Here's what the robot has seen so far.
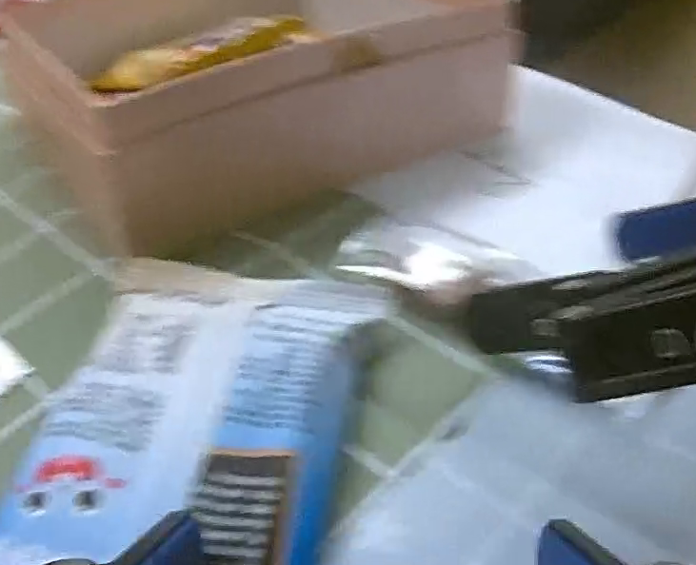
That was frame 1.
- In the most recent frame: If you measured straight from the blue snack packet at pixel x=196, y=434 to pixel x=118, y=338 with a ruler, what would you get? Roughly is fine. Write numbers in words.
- Five centimetres.
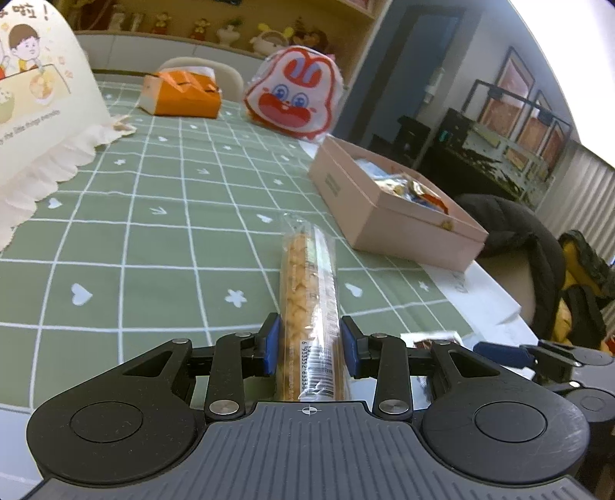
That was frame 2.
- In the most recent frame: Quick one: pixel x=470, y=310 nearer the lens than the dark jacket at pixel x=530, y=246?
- Yes.
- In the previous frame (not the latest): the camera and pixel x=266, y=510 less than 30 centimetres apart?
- Yes.
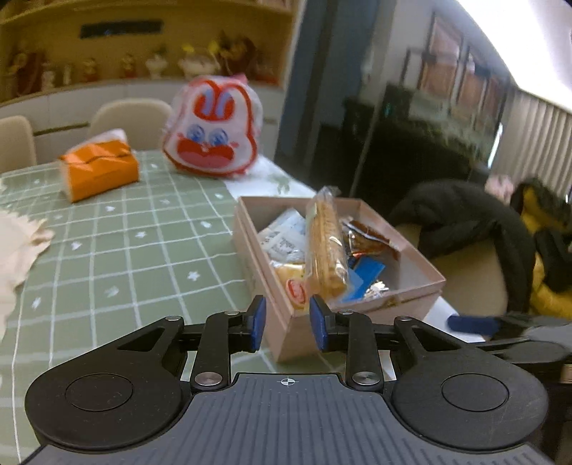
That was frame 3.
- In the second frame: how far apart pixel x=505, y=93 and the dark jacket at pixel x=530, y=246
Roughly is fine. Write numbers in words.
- Two hundred eleven centimetres.
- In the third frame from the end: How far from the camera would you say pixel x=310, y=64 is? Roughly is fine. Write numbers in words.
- Twenty-six centimetres.
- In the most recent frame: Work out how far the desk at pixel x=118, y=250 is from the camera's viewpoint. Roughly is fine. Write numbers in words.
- Thirty centimetres.
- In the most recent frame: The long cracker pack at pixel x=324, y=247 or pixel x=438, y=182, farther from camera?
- Pixel x=438, y=182.
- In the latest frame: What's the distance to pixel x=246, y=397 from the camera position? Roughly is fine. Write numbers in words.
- Five centimetres.
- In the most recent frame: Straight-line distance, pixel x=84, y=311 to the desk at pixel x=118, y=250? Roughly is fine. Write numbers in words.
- Eleven centimetres.
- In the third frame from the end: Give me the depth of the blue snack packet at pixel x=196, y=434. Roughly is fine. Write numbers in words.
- Eighteen centimetres.
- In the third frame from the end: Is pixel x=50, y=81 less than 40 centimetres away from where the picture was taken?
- Yes.
